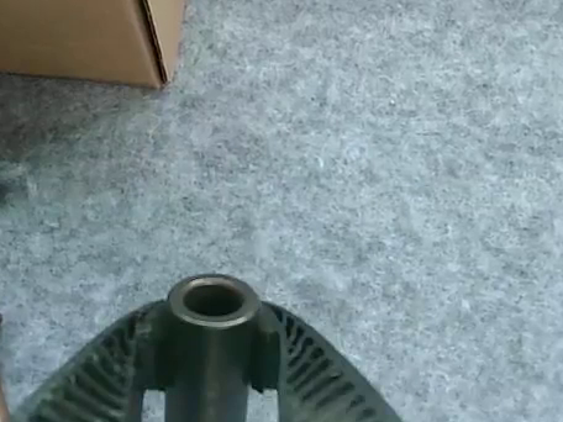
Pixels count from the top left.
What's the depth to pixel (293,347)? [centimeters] roughly 10.8 cm
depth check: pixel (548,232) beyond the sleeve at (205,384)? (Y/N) Y
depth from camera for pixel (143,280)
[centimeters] roughly 16.9 cm
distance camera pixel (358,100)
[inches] roughly 7.5 in
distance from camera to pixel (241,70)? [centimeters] roughly 19.2 cm
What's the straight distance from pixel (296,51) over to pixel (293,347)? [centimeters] roughly 11.9 cm
